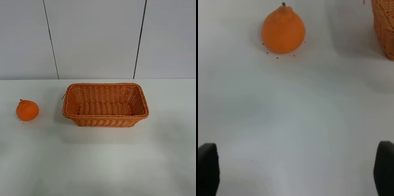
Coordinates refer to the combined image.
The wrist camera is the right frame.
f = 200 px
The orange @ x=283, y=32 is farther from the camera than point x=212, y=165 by 0.249 m.
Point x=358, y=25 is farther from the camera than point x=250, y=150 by 0.132 m.
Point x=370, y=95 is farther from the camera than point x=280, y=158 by 0.050 m.
